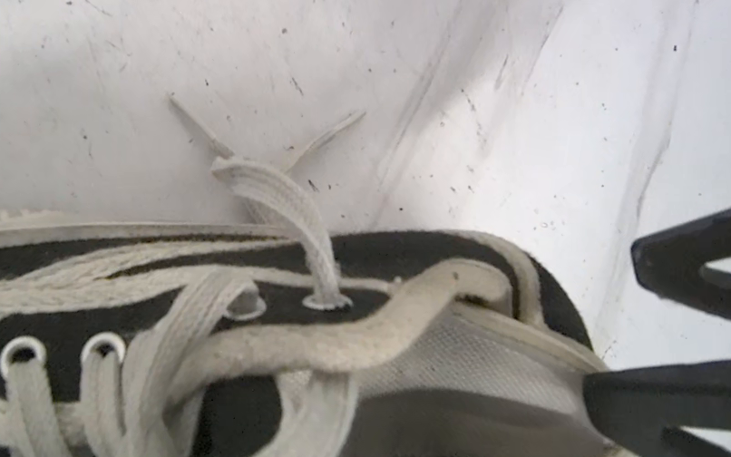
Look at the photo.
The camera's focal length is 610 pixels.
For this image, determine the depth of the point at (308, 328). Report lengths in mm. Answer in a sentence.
In this image, the depth of the point at (308, 328) is roughly 108 millimetres.

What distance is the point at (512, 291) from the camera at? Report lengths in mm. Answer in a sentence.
The distance from the camera to the point at (512, 291) comes out to 164 millimetres.

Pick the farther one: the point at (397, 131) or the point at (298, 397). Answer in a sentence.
Checking the point at (397, 131) against the point at (298, 397), the farther from the camera turns out to be the point at (397, 131).

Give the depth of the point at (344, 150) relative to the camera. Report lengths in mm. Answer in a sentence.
Seen from the camera, the point at (344, 150) lies at a depth of 212 millimetres.

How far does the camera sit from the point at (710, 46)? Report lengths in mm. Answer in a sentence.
In camera coordinates, the point at (710, 46) has a depth of 383 millimetres.

